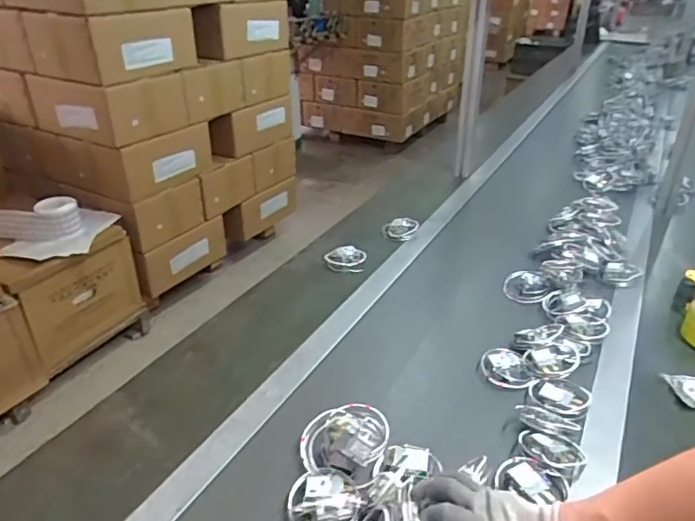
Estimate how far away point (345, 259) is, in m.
1.083
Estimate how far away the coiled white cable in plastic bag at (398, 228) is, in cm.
119.9
